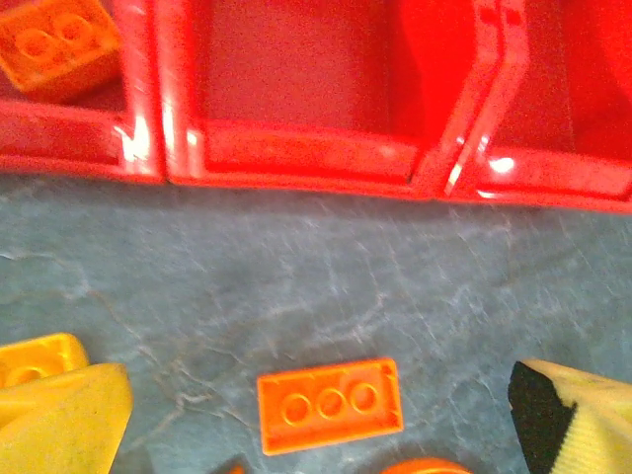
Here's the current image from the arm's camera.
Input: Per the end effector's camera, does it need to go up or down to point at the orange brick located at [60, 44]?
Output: up
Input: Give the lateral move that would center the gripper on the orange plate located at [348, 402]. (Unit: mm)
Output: right 15 mm
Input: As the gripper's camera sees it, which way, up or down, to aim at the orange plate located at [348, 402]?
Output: down
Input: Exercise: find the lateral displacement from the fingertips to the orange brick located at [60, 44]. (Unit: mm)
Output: left 109 mm
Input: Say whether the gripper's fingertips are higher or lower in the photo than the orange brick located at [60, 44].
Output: lower
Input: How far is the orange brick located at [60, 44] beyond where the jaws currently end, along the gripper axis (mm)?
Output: 112 mm
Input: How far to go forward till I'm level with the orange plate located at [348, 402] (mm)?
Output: 58 mm
